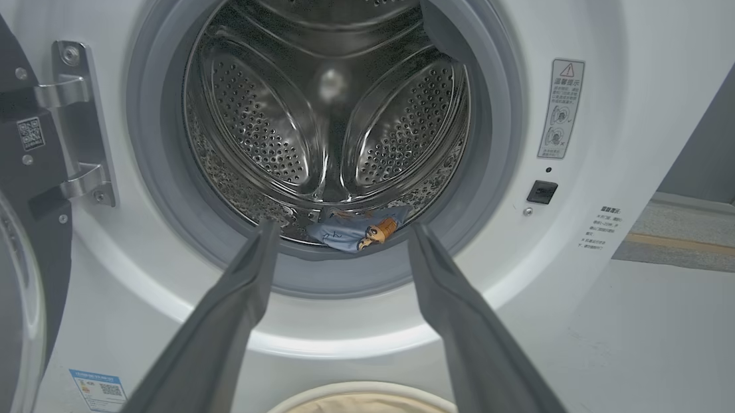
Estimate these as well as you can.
closer one (the spot at (690, 57), the spot at (287, 281))	The spot at (690, 57).
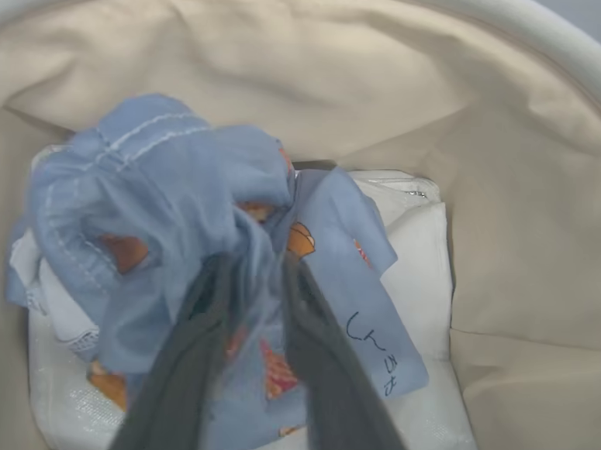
closer one (the plain white folded sheet at (442, 262), the basket at (551, 210))	The basket.
